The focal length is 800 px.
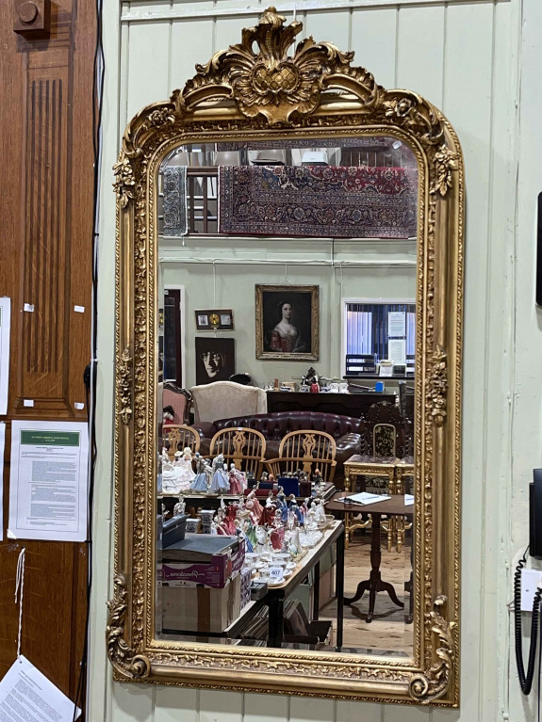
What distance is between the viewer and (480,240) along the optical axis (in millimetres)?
1911

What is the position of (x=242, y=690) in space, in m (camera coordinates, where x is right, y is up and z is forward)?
(-0.07, -0.82, 1.99)

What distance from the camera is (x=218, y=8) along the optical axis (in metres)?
2.02

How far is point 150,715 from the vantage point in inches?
81.2

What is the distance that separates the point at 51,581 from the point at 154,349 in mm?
686

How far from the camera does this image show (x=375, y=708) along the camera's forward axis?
1957 millimetres

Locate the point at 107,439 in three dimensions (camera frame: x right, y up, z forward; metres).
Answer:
(-0.43, -0.20, 2.10)

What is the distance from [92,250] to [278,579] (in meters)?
0.97

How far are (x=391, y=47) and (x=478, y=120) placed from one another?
0.27 m

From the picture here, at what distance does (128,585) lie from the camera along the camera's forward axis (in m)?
2.04

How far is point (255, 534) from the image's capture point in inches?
79.8

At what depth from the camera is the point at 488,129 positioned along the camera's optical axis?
190 centimetres

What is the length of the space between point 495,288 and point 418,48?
0.60m

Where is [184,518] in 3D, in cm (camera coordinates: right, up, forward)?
(-22, -40, 205)

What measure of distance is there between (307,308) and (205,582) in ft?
2.40

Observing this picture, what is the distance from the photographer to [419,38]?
1928 mm

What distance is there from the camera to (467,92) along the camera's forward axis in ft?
6.26

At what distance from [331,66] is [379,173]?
28 cm
